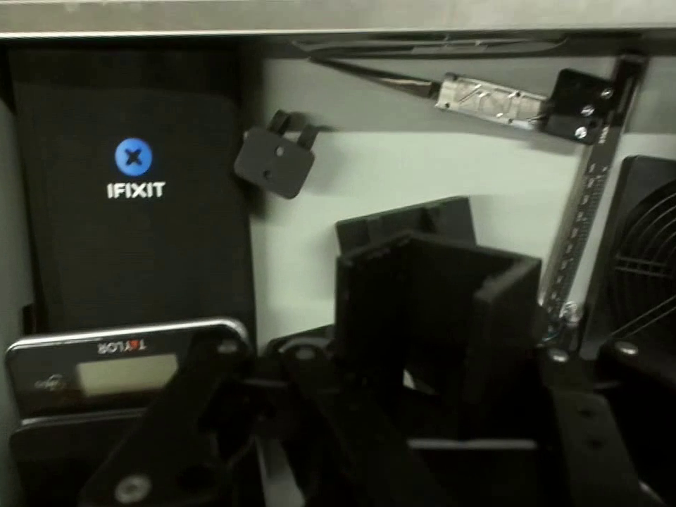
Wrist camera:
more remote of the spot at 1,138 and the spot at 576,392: spot at 1,138
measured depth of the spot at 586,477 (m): 0.080
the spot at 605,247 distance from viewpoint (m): 0.317
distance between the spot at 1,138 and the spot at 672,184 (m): 0.390
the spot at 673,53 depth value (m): 0.304
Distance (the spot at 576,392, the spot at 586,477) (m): 0.029
